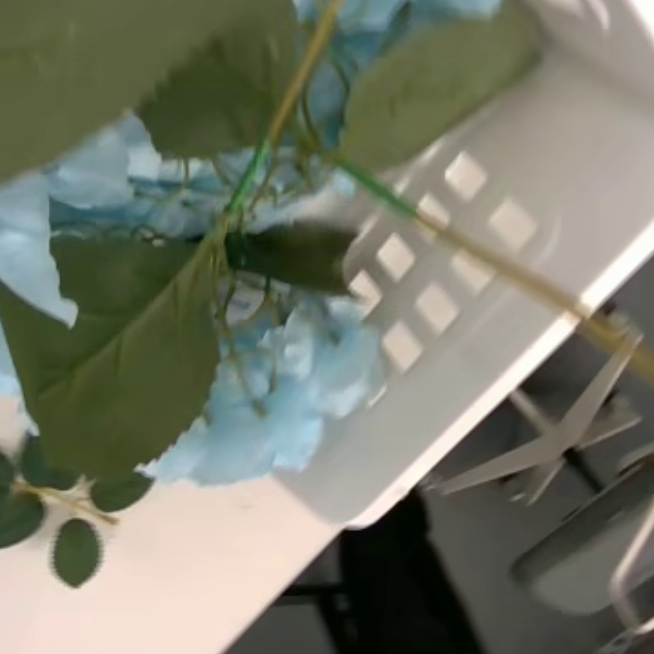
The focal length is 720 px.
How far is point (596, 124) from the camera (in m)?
0.292
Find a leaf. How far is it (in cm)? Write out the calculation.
Location: (422, 84)
Opposite edges: (340, 149), (526, 9)
Apparent span = √((526 - 340)² + (149 - 9)²) = 233 px
True span ≈ 9.5 cm
Depth = focal length × true span / apparent span = 720 × 9.5 / 233 = 29.4 cm
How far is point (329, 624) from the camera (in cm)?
221.2
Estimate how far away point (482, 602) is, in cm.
281.6
